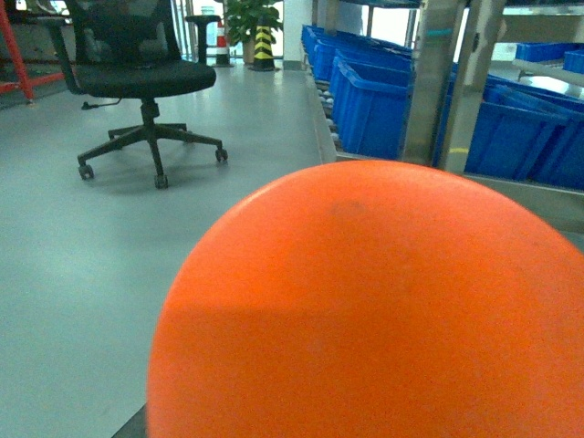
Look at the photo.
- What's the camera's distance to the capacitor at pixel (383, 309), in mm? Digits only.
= 65
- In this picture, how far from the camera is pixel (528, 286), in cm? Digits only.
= 6.8
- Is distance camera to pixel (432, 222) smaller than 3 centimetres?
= nope
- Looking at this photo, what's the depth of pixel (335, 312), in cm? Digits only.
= 6.5
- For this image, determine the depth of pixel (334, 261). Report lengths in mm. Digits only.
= 71
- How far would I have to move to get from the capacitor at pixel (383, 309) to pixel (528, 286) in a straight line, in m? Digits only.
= 0.029
